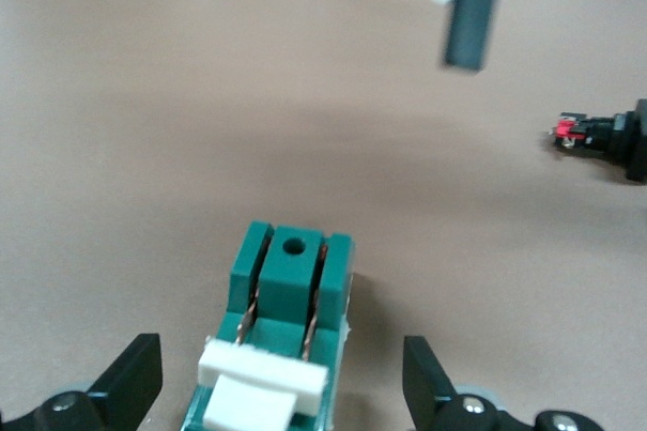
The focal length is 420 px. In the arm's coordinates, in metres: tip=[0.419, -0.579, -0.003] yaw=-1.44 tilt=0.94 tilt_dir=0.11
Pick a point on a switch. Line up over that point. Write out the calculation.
Switch: at (282, 316)
Spot straight below the gripper: (282, 359)
Error right in the image ≈ 0.001 m
Error up in the image ≈ 0.002 m
Image right, in the arm's axes = (cos(yaw), sin(yaw)) = (cos(-1.44), sin(-1.44)) = (0.130, -0.991)
Image up, in the arm's axes = (-sin(yaw), cos(yaw)) = (0.991, 0.130)
Move = error right × image right + error up × image up = 0.001 × (0.130, -0.991) + 0.002 × (0.991, 0.130) = (0.002, -0.001) m
Target = tip + move = (0.419, -0.579) + (0.002, -0.001) = (0.421, -0.580) m
Distance to move = √(0.002² + (-0.001)²) = 0.002 m
Lined up to begin with (within 0.02 m)? 0.002 < 0.02, so yes
